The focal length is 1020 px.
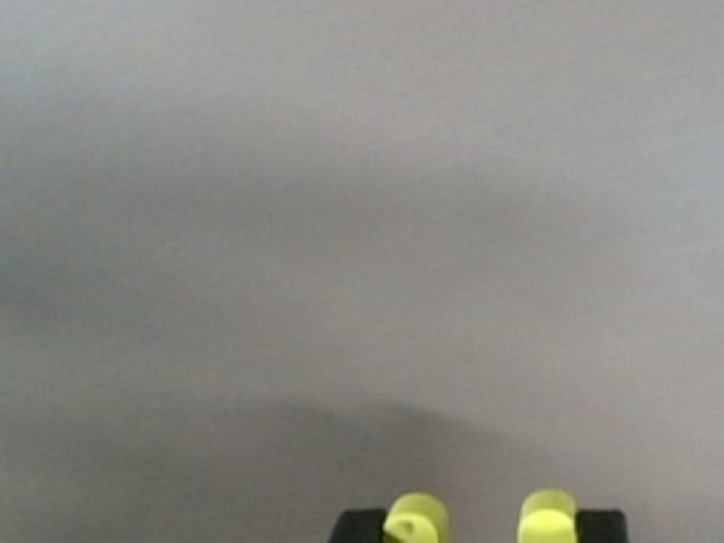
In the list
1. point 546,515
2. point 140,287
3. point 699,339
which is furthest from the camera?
point 140,287

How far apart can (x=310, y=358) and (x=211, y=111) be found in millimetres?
57

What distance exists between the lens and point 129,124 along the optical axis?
0.23 meters

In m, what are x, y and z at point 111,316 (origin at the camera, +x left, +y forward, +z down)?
(0.052, 0.232, 0.009)

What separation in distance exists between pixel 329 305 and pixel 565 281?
1.99 inches

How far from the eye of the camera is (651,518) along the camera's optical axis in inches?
8.35

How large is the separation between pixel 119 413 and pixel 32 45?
0.08 m

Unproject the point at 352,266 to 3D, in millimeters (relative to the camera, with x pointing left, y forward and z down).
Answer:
(1, 221, -1)

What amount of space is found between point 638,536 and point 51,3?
0.559 feet

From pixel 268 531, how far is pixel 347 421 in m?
0.03

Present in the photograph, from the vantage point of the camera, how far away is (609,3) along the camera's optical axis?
20.8cm

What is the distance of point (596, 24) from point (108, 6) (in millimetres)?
105

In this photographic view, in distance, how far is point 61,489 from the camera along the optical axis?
23.6 cm

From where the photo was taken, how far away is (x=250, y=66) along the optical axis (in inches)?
8.79

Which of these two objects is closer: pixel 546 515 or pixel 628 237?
pixel 546 515

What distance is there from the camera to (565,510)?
14.2 cm

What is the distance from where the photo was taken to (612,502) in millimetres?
214

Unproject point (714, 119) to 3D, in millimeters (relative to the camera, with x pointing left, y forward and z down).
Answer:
(-74, 205, -32)

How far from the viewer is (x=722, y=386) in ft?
0.68

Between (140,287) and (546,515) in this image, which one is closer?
(546,515)

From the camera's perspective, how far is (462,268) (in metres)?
0.22

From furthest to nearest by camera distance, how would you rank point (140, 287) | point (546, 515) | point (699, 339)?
point (140, 287)
point (699, 339)
point (546, 515)
